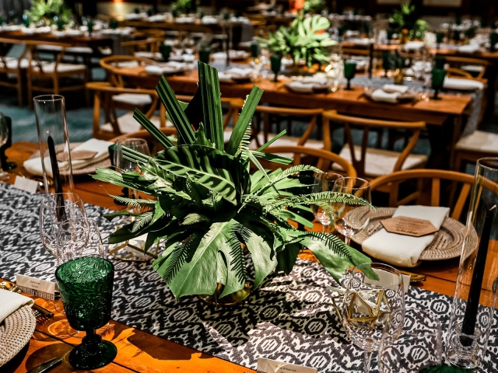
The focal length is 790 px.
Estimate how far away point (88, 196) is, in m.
2.378
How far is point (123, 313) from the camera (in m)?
1.783
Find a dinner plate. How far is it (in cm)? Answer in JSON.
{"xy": [438, 245], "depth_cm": 204.4}
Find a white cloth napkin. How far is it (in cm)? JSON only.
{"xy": [403, 242], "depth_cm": 201.4}
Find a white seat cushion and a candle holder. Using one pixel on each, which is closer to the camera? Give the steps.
White seat cushion: at (380, 160), depth ~ 357.7 cm
Candle holder: at (54, 143), depth ~ 217.6 cm
Depths: 217.6 < 357.7
Closer to the camera: candle holder
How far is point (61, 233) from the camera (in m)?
1.788
